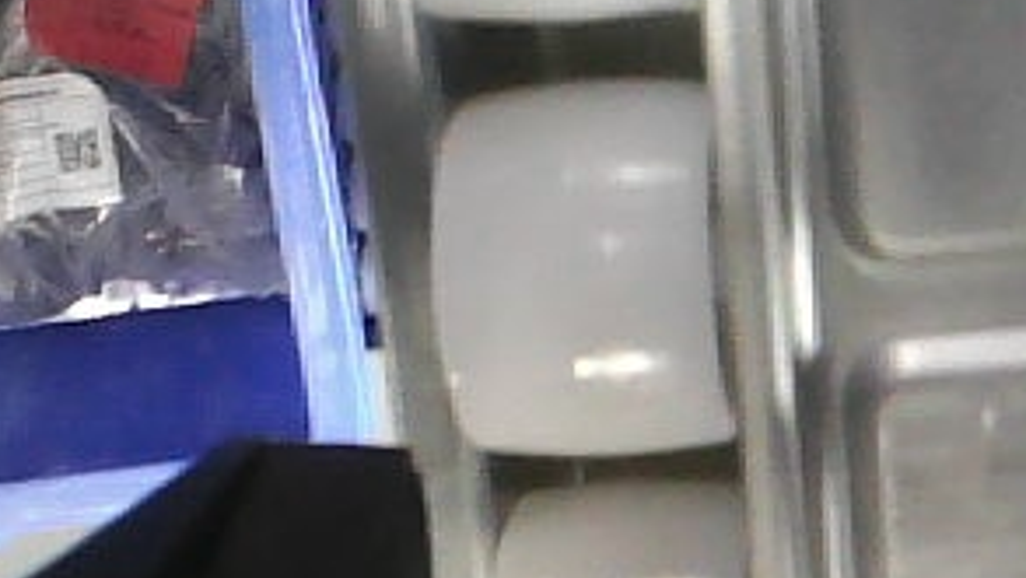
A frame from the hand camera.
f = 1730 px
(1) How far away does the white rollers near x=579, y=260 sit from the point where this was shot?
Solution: 123 mm
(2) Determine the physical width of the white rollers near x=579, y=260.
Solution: 21 mm
